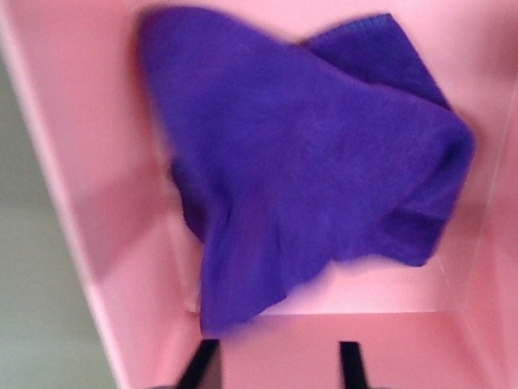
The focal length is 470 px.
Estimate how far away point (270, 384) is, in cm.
32.1
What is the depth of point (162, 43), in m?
0.248
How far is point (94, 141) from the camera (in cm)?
21.8
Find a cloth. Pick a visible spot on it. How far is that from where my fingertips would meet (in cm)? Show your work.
Where the fingertips would meet: at (283, 367), depth ≈ 16.4 cm
Cloth: at (323, 148), depth ≈ 27.5 cm
Ahead = object depth - fingertip depth = 27.5 - 16.4 = 11.1 cm
Right of the fingertips ≈ 1.6 cm
Down from the fingertips ≈ -8.9 cm
Distance = √(ahead² + right² + down²) = √(11.1² + 1.6² + (-8.9)²) = 14.3 cm
